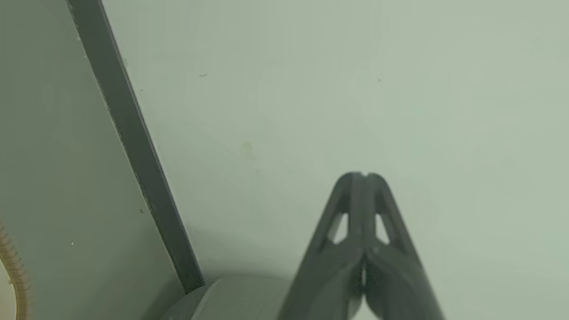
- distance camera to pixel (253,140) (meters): 0.66
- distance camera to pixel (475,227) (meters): 0.55
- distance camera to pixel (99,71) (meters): 0.67
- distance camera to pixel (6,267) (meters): 0.37
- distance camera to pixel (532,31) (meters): 0.43
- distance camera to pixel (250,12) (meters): 0.57
